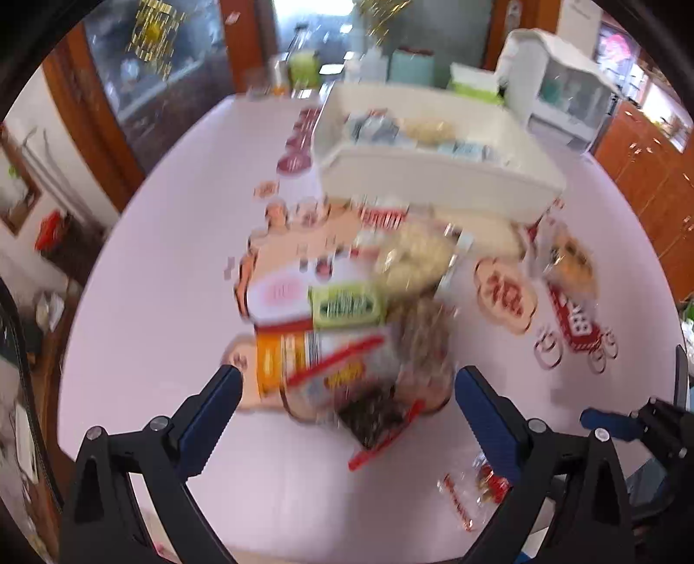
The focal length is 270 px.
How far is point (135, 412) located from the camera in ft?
0.621

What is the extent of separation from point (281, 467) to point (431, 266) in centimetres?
21.1

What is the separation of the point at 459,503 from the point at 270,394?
189 millimetres

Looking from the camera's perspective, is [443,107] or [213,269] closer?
[213,269]

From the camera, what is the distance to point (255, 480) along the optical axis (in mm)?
171

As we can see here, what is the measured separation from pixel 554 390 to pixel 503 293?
121mm

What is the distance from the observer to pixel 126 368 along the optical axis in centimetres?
21.1

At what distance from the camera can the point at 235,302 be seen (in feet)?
0.815

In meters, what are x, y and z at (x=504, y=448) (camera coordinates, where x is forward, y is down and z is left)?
(0.062, 0.048, -0.050)

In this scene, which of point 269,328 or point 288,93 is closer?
point 269,328

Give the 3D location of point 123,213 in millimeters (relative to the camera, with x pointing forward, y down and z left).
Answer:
(331, -141, 388)

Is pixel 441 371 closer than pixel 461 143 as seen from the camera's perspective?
Yes

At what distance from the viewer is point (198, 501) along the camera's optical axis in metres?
0.155

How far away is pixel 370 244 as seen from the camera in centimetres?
27.6

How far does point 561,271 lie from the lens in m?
0.225

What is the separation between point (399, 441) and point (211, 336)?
19.3 cm

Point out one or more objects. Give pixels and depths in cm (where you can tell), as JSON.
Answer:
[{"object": "pink table", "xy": [174, 260], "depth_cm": 27.7}, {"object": "white bin", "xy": [434, 173], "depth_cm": 25.1}, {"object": "green tissue pack", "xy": [473, 82], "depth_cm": 43.8}, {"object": "white appliance", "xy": [560, 82]}]

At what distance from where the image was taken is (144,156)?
81.2 cm
